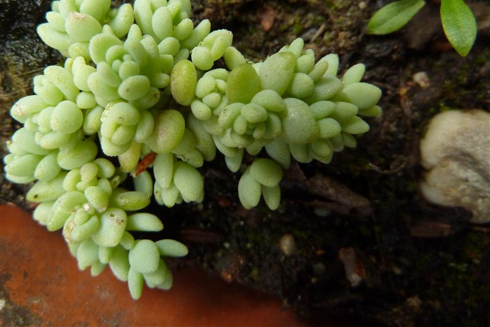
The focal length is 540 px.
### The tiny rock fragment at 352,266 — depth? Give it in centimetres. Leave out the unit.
8.4

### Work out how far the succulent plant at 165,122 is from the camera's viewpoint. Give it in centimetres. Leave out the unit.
6.7

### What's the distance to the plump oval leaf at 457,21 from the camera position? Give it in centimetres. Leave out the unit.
7.7

